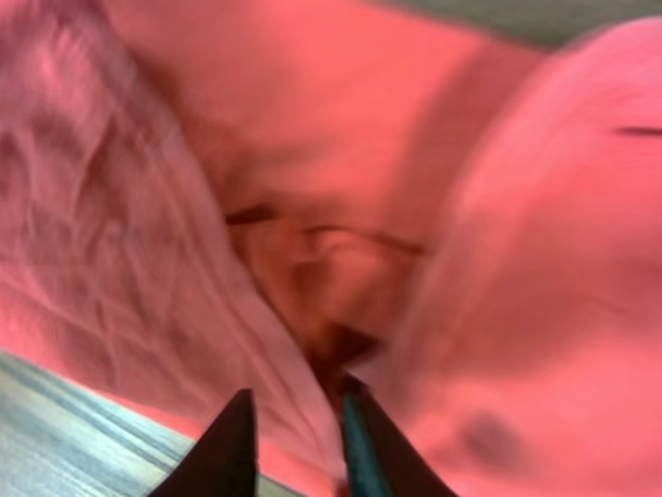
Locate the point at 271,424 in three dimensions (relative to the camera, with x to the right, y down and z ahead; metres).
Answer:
(-0.017, 0.049, 0.124)

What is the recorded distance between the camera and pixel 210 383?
0.127 meters

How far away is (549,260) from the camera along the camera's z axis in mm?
121

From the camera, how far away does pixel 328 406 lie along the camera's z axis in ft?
0.389

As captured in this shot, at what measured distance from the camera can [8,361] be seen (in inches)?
7.64

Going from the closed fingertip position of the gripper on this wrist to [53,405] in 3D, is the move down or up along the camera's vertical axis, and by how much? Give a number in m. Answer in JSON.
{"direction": "down", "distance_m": 0.035}

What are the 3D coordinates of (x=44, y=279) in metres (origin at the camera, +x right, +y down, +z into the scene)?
(-0.095, 0.010, 0.143)

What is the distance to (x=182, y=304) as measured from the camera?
0.423ft

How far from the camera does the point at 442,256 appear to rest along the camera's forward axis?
0.410ft

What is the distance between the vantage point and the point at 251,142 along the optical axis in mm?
144

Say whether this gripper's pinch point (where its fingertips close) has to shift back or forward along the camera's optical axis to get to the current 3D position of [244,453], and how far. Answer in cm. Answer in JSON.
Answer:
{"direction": "back", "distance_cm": 2.1}

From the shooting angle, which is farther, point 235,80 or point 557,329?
point 235,80

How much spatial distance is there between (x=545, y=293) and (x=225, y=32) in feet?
0.402

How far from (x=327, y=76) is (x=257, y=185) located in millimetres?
40

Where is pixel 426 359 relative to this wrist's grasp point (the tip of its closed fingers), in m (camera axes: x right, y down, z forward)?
(0.030, -0.005, 0.026)

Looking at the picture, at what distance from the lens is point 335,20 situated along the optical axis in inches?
5.23

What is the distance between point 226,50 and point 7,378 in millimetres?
177

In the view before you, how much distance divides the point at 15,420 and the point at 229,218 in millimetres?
154

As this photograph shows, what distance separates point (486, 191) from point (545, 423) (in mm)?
63

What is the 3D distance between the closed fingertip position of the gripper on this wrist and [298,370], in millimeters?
26

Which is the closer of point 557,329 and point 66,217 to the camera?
point 557,329

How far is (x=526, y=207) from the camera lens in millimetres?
123

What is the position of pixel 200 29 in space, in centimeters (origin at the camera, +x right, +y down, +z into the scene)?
(-4.2, -7.1, 14.2)

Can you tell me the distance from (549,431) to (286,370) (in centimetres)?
7.1
